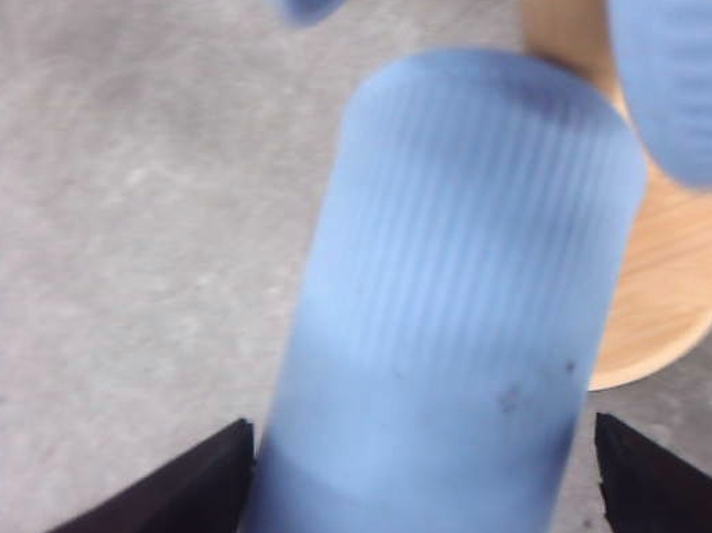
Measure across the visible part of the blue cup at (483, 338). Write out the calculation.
Real size ~ 5.8 cm
Edges: (302, 287), (591, 369)
Apparent size = sqrt((591 - 302)**2 + (369 - 287)**2) = 300 px
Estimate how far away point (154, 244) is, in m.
0.321
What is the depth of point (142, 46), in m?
0.352
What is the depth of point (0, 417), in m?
0.317
